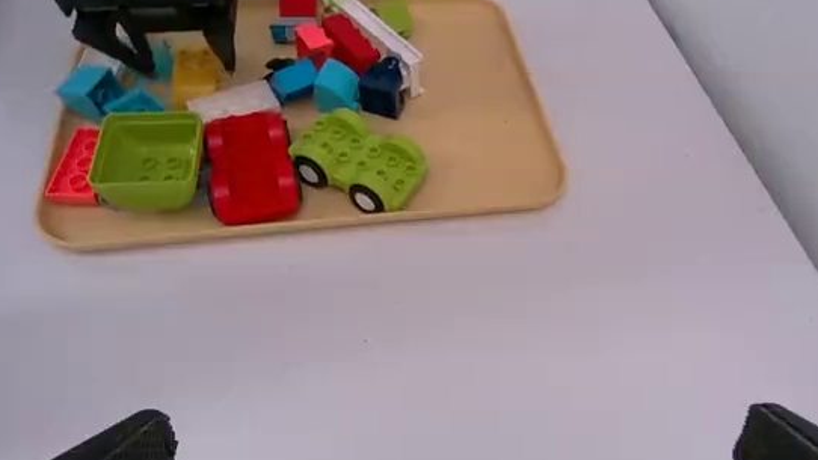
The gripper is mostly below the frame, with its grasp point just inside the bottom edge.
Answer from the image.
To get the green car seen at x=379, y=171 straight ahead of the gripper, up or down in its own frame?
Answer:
Down
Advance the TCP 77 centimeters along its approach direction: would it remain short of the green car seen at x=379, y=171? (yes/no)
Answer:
No
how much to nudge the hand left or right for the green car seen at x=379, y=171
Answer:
Left 5.8 centimeters
